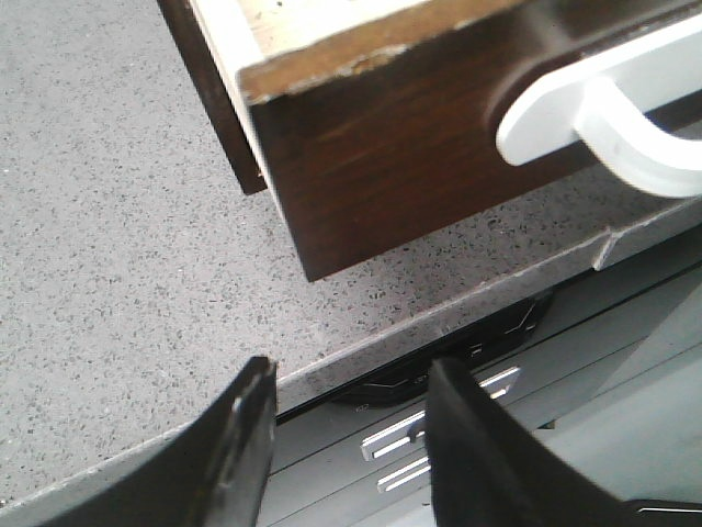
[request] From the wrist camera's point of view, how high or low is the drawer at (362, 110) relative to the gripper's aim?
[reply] Up 2.3in
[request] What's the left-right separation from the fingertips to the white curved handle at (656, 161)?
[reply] Right 2.5in
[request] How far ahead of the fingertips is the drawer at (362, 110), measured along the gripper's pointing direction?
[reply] 0.4in
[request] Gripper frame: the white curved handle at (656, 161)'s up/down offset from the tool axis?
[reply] Up 1.9in
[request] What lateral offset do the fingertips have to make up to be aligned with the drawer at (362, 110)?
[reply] Right 0.1in
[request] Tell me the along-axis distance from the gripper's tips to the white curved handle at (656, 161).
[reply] 0.5in
